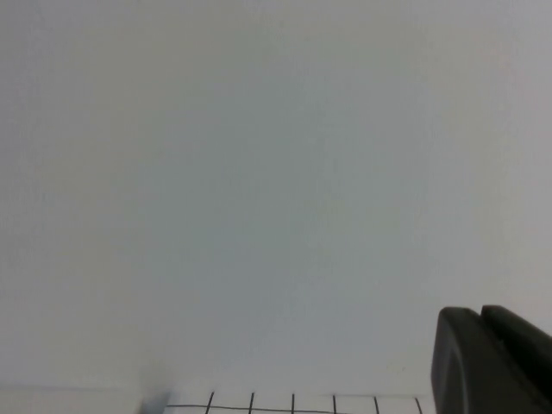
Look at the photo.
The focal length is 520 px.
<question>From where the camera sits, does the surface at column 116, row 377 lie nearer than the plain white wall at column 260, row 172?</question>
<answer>no</answer>
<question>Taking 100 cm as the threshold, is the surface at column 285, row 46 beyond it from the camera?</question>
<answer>no</answer>
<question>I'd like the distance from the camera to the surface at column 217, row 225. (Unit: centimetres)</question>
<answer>roughly 61.2 cm</answer>
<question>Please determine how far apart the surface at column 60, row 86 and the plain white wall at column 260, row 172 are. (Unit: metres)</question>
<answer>roughly 0.230 m</answer>
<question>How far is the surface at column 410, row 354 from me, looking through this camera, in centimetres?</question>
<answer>roughly 65.2 cm</answer>
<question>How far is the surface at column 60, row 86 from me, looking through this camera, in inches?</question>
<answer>roughly 21.9 in</answer>
